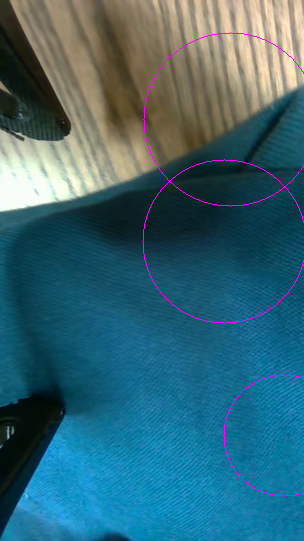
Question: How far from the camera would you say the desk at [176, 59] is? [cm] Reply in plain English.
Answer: The desk at [176, 59] sits about 10.1 centimetres away.

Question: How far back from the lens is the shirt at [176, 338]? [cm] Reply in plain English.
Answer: The shirt at [176, 338] sits about 8.7 centimetres away.

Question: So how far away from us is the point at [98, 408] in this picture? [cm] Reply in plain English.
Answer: Maybe 9.3 centimetres.

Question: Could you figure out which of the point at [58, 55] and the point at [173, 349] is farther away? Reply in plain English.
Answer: Probably the point at [58, 55].

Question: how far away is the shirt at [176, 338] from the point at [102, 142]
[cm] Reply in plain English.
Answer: My estimate is 8.6 centimetres.

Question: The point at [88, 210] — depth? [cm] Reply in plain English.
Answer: Its depth is about 9.4 centimetres.

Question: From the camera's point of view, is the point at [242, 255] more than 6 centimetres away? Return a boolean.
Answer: True

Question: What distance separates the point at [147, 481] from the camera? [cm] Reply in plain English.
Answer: Its depth is about 9.4 centimetres.

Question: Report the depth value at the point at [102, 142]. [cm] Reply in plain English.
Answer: 11.6 centimetres from the camera.

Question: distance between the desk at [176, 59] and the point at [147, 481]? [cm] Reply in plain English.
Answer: About 15.2 centimetres apart.

